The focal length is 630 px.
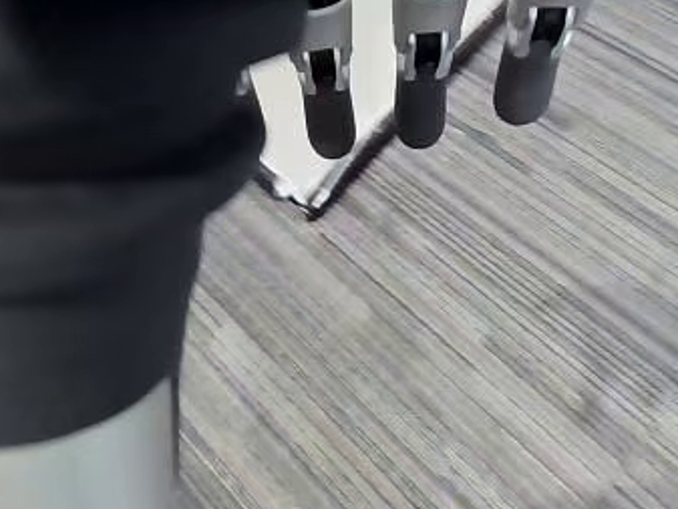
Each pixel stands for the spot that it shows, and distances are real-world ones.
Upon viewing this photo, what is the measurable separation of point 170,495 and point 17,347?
0.156ft

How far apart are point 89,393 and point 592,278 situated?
2.152 ft

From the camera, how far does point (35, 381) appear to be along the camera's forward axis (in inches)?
2.96

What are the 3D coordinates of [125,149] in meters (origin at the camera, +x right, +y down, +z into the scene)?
(-0.023, -0.011, 0.065)

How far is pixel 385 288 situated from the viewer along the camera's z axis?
685 millimetres

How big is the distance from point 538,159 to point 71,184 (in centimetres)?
71.1

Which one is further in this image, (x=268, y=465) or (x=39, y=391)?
(x=268, y=465)

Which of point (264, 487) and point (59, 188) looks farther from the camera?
point (264, 487)

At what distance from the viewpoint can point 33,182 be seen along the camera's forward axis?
0.206ft

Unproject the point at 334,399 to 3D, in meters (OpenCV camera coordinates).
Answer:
(-0.005, 0.146, 0.648)

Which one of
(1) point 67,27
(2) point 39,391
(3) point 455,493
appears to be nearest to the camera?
(1) point 67,27

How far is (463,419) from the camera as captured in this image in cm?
62.9

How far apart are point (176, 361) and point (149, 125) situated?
3.7 cm

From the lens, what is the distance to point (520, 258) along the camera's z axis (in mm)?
684

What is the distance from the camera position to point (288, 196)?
2.392 ft

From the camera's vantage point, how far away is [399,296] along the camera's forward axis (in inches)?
26.80

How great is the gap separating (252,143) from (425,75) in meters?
0.114

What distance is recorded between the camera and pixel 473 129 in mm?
747

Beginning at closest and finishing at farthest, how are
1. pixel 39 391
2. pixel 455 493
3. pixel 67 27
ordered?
pixel 67 27
pixel 39 391
pixel 455 493

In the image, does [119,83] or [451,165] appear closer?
[119,83]

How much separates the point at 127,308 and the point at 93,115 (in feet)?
0.083

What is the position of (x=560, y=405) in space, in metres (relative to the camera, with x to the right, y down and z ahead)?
(0.208, 0.142, 0.627)

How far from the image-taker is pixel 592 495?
1.960 feet
